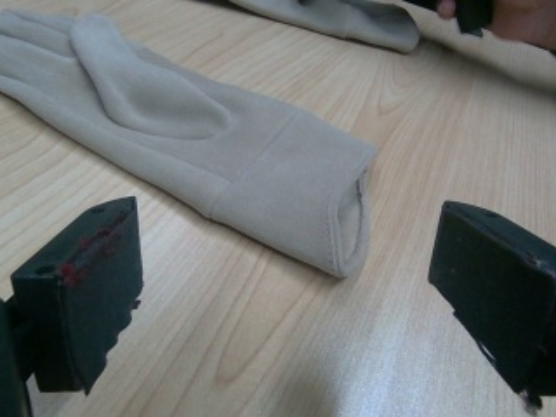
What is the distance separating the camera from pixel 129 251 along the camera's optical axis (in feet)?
0.278

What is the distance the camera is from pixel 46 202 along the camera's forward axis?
5.59 inches

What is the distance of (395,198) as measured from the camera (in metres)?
0.187

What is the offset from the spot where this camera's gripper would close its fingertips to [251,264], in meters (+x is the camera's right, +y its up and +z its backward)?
(-0.012, -0.014, -0.029)

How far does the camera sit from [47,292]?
0.196ft

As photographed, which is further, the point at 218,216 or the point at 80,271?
the point at 218,216

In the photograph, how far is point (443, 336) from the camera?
140 mm

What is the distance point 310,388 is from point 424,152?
0.504 feet

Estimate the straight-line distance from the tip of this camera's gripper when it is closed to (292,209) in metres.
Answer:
0.043

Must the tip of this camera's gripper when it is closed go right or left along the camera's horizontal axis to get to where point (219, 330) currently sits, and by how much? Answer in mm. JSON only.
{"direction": "left", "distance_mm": 21}

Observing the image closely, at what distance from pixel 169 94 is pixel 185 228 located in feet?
0.253

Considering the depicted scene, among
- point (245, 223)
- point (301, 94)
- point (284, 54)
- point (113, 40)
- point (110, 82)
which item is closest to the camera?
point (245, 223)

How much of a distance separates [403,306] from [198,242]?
0.082m

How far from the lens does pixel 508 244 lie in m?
0.077

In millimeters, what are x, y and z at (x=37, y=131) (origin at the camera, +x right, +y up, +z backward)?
(-112, 36, -168)

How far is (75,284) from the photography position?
6.3cm

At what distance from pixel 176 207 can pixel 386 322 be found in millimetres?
93

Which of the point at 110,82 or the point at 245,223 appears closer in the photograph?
the point at 245,223

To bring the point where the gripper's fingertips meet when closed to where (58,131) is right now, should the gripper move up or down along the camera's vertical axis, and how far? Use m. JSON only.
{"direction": "up", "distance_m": 0.044}

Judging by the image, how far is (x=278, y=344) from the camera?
0.409ft

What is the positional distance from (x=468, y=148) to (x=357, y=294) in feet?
0.452

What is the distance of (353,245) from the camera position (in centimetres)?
15.7

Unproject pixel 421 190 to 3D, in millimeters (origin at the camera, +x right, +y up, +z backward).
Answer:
(72, 9, -196)

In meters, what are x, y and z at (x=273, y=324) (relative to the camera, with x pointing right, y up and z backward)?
(-0.002, -0.039, -0.129)

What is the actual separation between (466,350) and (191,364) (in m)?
0.097

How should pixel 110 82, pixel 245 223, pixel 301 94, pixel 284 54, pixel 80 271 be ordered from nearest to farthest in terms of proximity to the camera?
pixel 80 271 < pixel 245 223 < pixel 110 82 < pixel 301 94 < pixel 284 54
